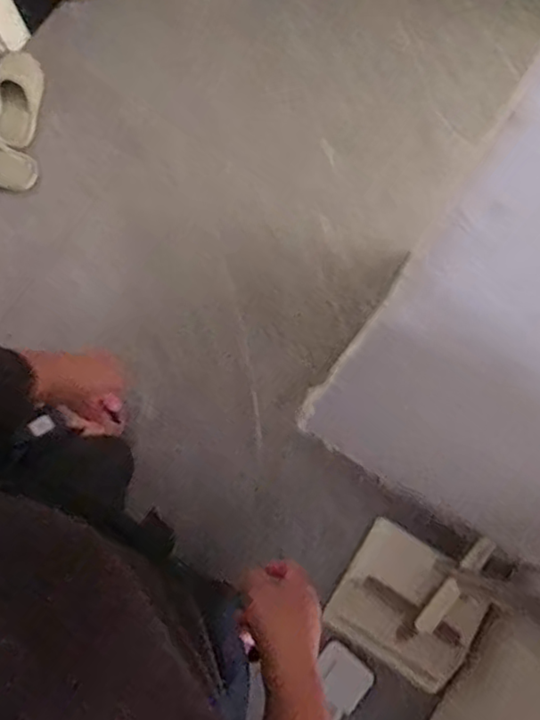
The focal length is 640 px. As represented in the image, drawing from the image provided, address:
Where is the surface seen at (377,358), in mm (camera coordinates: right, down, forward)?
(227, -4, 1379)

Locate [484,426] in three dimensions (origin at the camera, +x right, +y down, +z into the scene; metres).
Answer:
(0.412, 0.127, 1.269)

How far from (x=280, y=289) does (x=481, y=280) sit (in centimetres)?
53.9

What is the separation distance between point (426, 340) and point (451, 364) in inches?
2.77

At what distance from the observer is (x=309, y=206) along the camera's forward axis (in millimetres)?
1619

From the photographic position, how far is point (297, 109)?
5.267 feet

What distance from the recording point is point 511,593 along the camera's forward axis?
1.162m

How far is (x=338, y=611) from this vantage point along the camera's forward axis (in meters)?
1.341

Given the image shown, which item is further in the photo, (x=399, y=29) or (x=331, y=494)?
(x=399, y=29)

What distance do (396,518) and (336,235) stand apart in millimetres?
708

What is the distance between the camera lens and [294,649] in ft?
1.754

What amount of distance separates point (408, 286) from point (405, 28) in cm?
73.7

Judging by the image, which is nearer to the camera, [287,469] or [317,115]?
[287,469]

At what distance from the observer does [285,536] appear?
4.604 feet

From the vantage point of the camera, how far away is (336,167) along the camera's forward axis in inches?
63.25

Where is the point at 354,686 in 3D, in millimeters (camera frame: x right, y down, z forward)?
(163, 636, 1296)

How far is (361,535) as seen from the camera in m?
1.363

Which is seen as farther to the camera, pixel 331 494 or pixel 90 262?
pixel 90 262

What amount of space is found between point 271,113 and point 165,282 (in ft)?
1.638

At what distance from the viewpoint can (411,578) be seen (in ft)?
4.247

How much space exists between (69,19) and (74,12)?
0.077ft
